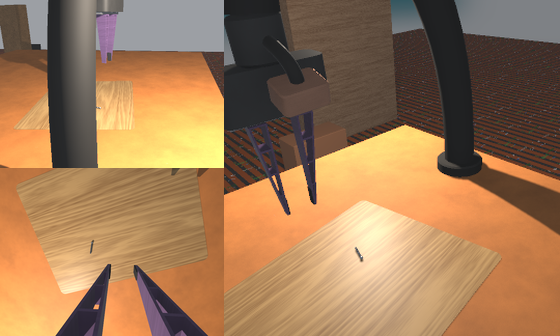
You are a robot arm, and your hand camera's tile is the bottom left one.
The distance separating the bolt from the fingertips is 126 mm.
